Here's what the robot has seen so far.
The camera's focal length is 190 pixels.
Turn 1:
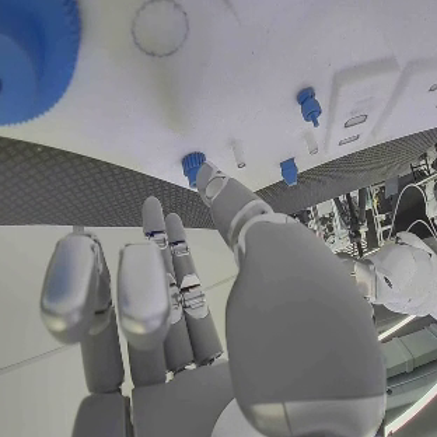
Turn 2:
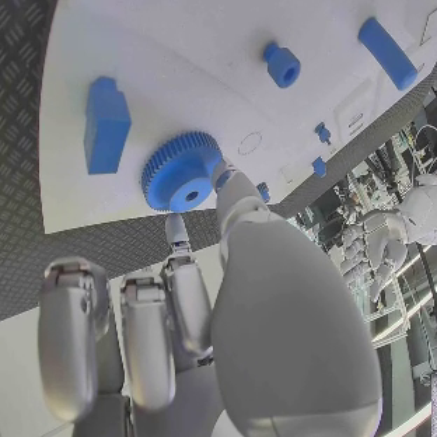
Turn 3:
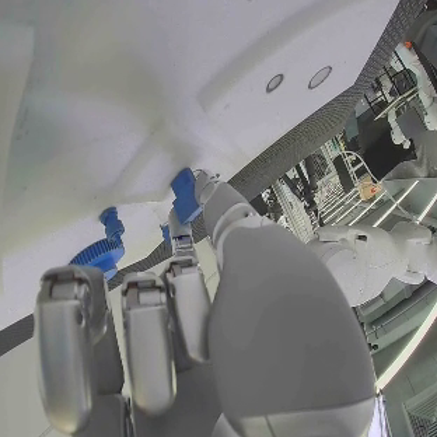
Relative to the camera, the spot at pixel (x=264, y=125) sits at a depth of 16 centimeters.
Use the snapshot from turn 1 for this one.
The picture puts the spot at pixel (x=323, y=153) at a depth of 22 centimeters.
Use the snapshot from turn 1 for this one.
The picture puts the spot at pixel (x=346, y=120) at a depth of 15 centimeters.
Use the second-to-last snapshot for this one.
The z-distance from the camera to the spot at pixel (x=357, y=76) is 14 centimeters.
